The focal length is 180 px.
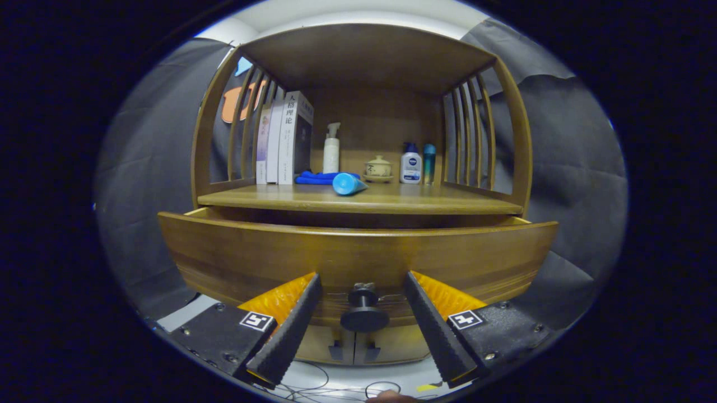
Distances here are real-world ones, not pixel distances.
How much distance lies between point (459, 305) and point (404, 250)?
69mm

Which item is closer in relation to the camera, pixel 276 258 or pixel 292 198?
pixel 276 258

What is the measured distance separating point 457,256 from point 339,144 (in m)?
0.449

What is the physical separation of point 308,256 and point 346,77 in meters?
0.545

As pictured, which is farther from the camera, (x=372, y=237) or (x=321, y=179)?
(x=321, y=179)

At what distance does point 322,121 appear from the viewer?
492mm

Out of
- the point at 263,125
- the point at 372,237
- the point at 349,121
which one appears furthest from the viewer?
the point at 349,121

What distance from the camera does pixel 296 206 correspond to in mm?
188

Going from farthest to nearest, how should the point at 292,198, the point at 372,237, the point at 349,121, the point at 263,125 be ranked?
1. the point at 349,121
2. the point at 263,125
3. the point at 292,198
4. the point at 372,237

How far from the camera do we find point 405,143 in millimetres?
507

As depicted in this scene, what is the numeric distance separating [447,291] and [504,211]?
0.182 meters

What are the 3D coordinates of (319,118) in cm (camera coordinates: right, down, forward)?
(-13.8, -30.1, 48.9)

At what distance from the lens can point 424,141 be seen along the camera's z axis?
516mm

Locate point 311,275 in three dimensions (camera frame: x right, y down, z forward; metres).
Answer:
(-0.043, 0.067, 0.133)

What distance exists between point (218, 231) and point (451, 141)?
594mm

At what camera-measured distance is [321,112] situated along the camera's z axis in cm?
48.5

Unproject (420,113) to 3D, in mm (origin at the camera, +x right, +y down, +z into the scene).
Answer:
(184, -336, 495)

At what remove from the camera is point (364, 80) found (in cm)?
42.4

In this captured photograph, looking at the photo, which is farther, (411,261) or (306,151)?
(306,151)

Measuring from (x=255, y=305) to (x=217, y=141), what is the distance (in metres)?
0.970

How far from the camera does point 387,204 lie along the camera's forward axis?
0.194 m

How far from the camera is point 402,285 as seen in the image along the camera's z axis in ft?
0.474

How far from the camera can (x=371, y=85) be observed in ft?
1.494
